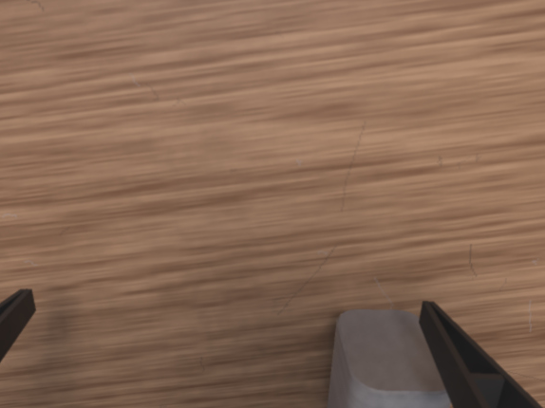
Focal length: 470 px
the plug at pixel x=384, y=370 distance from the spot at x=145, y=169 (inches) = 3.4
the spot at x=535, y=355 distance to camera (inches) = 6.6
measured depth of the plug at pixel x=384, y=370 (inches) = 5.1
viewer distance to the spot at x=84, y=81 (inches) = 4.9
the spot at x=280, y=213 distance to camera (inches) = 5.6
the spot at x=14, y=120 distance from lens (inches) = 5.1
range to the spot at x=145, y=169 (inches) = 5.3
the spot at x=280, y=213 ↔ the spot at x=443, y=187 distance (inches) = 1.9
